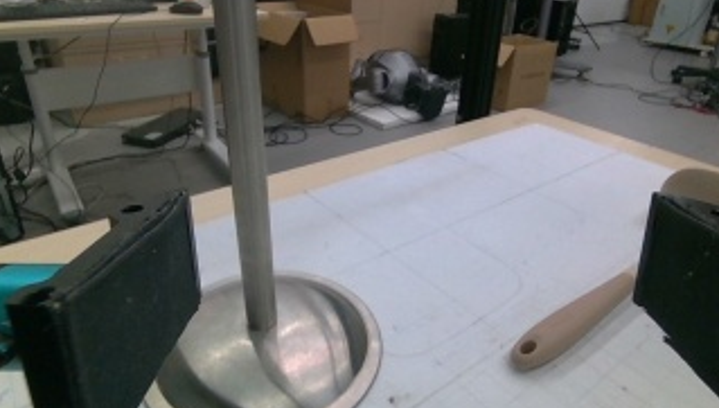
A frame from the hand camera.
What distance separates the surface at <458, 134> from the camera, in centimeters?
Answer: 66.0 centimeters
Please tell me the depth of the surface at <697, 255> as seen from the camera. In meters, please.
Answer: 0.076 meters
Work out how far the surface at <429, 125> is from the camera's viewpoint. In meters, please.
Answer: 2.557 meters
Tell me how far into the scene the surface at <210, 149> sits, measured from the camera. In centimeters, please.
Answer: 207.4 centimeters
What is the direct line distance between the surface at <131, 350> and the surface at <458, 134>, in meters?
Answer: 0.621 meters
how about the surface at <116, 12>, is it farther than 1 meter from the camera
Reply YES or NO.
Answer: YES
